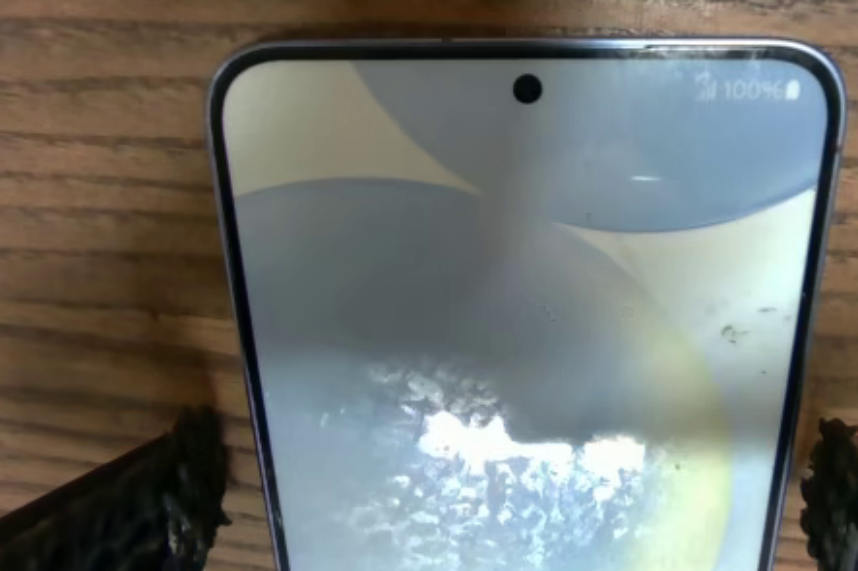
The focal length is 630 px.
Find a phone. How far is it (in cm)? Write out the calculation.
Location: (525, 210)
Edges: (235, 311), (812, 311)
Size in the image = 812 - 235 = 577 px
True size ~ 8.1 cm
Distance from the camera = focal length * true size / size in the image = 630 * 8.1 / 577 = 8.8 cm
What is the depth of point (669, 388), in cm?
9.3
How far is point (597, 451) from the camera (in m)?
0.10
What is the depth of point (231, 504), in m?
0.10
